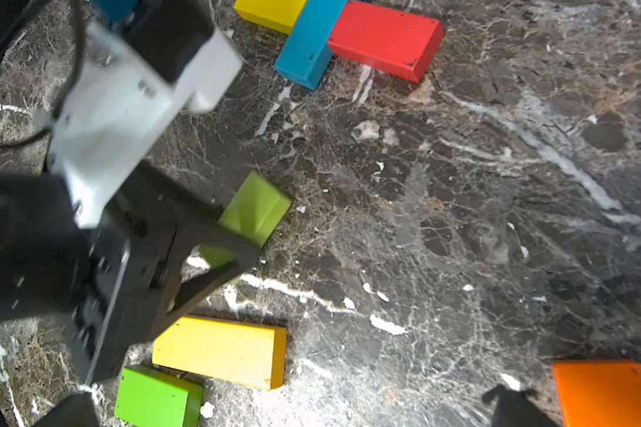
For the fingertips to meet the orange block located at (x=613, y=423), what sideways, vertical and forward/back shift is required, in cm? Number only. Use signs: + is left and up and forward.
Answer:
[-12.0, -4.9, 3.2]
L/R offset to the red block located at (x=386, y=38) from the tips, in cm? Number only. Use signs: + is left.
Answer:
-5.6
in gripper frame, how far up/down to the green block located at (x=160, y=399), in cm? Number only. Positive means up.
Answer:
-13.2
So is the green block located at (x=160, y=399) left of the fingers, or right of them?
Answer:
left
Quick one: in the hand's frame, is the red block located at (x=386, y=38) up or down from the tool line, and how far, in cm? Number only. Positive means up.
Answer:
5.9
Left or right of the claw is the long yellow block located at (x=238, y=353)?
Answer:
left
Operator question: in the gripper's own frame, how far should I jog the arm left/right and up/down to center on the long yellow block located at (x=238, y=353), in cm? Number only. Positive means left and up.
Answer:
[2.8, -9.2]
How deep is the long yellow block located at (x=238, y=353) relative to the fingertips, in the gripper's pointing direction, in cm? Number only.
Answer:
10.0
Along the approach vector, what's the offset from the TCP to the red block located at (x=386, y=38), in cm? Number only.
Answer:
17.4
